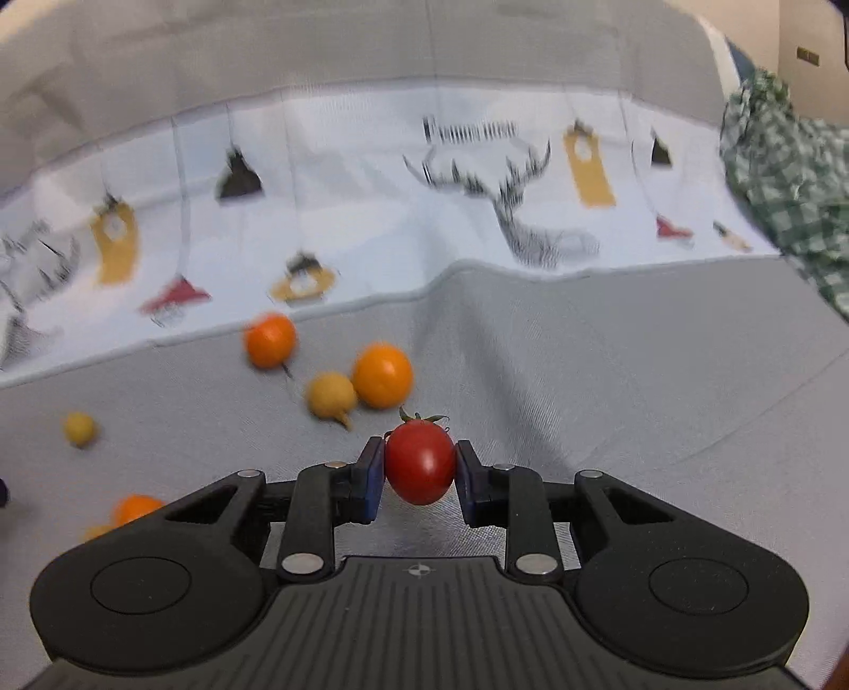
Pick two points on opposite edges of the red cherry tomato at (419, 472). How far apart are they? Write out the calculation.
Actual size ≈ 3.1 cm
Edge pixels: (419, 505), (421, 418)
Size in pixels = sqrt((421 - 419)^2 + (505 - 418)^2) = 87 px
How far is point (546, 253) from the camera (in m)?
0.384
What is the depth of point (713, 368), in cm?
26.1
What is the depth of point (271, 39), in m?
0.340
